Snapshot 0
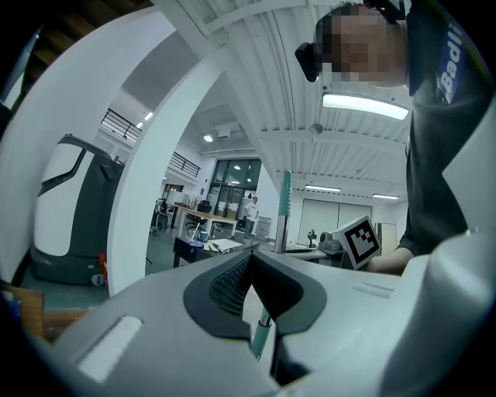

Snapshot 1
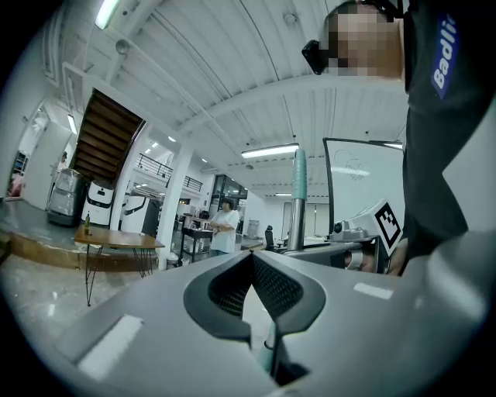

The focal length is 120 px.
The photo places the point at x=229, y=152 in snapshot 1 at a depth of 2.91 m.
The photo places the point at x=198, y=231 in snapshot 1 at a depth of 2.23 m.
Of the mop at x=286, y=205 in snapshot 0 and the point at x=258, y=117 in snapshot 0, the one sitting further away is the point at x=258, y=117 in snapshot 0.
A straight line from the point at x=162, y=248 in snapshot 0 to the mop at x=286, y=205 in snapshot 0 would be 2.33 m long.
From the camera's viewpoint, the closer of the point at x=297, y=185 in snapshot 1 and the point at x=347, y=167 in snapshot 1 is the point at x=297, y=185 in snapshot 1.
